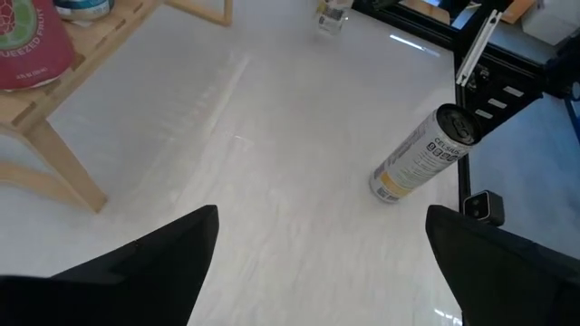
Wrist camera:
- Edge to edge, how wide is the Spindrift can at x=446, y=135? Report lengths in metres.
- 0.053 metres.
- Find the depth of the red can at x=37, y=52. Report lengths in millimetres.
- 176 millimetres.
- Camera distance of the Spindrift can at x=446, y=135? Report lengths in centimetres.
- 30.0 centimetres.
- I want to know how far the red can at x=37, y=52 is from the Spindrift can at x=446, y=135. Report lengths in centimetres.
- 33.8 centimetres.
